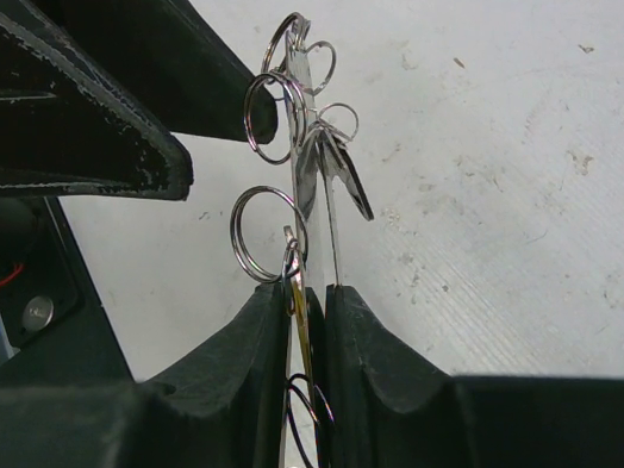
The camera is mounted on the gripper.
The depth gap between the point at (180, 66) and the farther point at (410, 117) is 25 cm.
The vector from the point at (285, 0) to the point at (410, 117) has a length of 19 cm.
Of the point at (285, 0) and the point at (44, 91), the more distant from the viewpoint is the point at (285, 0).
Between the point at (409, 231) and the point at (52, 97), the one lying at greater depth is the point at (409, 231).
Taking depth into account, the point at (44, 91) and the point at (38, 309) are 36 cm apart.
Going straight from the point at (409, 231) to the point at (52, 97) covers 28 cm.
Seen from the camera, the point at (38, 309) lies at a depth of 43 cm.
